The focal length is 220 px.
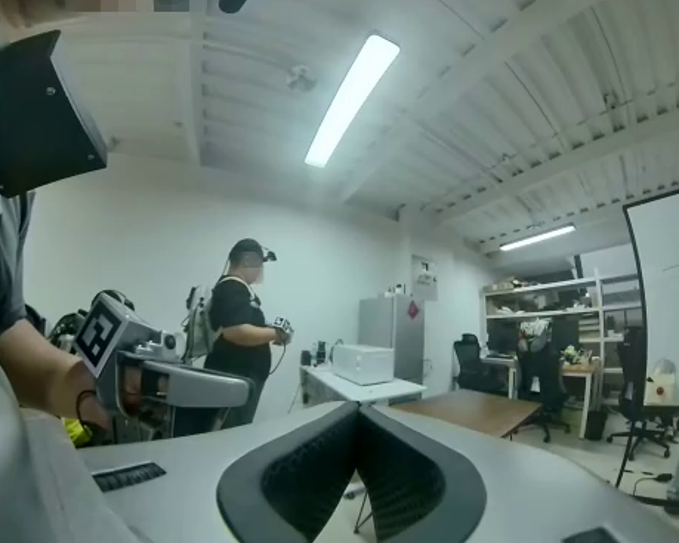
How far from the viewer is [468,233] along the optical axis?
500.9 cm

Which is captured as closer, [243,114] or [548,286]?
[243,114]

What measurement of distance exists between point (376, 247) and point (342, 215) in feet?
2.72

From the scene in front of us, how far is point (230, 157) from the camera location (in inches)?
124.64

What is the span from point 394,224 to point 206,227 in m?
3.22

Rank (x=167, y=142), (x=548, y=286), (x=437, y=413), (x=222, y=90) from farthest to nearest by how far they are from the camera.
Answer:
(x=548, y=286) > (x=167, y=142) > (x=222, y=90) > (x=437, y=413)

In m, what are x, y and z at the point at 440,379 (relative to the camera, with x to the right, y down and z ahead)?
(1.863, 2.023, 3.683)

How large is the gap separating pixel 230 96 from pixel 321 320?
314.8 cm

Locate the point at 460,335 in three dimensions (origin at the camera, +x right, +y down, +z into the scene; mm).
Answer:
(2525, 1325, 4187)

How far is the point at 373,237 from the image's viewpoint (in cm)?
397.2

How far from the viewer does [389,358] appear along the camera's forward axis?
7.165 feet

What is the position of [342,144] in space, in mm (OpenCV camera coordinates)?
(21, -1750, 2875)

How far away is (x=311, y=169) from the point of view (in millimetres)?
3438

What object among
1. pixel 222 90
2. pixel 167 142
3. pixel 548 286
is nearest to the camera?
pixel 222 90

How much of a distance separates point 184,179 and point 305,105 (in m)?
2.00

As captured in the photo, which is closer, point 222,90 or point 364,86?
point 364,86

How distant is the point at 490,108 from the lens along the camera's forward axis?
75.22 inches

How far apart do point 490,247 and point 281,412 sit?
5.99m

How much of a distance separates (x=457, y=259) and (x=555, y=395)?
3408 mm

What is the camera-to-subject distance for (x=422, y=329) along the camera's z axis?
3.04 metres

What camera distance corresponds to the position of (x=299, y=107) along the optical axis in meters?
2.31

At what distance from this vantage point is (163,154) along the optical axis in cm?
273.7

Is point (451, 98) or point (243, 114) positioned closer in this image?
point (451, 98)
